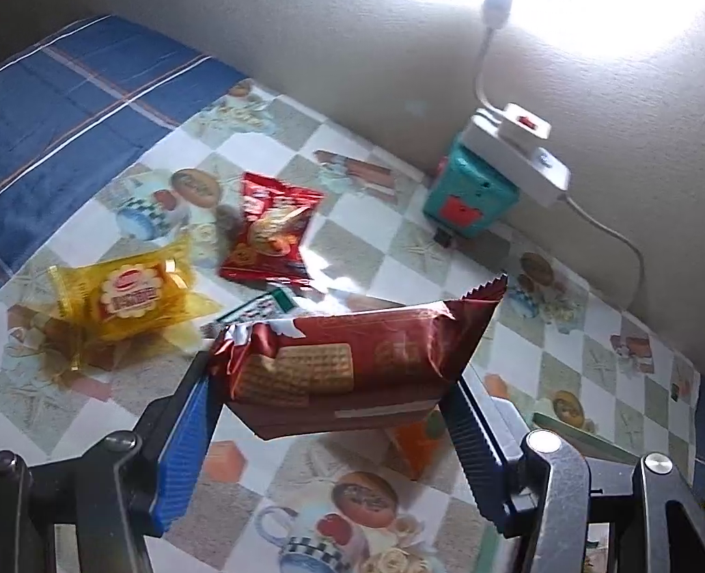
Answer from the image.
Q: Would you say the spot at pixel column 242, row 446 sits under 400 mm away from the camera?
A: yes
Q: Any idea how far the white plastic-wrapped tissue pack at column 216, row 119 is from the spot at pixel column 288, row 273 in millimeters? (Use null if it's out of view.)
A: null
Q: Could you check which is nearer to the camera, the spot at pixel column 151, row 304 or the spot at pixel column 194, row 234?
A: the spot at pixel column 151, row 304
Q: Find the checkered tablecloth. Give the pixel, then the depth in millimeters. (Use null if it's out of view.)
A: column 398, row 234, 428 mm
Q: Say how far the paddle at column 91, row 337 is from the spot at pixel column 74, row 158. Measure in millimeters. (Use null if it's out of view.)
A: null
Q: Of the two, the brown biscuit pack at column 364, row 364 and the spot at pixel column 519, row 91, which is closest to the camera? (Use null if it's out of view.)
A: the brown biscuit pack at column 364, row 364
